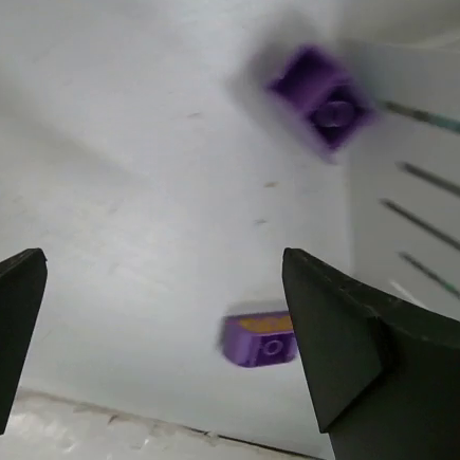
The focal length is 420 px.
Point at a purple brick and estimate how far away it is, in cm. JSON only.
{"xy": [257, 338], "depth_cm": 29.3}
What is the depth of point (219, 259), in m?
0.281
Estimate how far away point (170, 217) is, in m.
0.257
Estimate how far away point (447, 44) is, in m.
0.220
